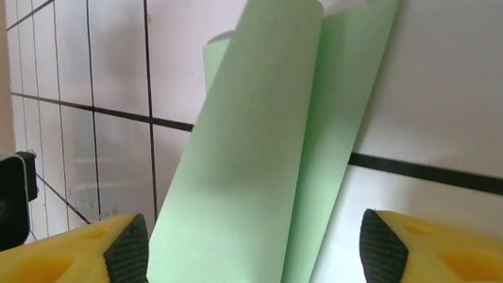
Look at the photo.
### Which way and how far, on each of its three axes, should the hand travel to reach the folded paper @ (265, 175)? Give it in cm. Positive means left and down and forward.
[-0.3, -0.5, 1.6]

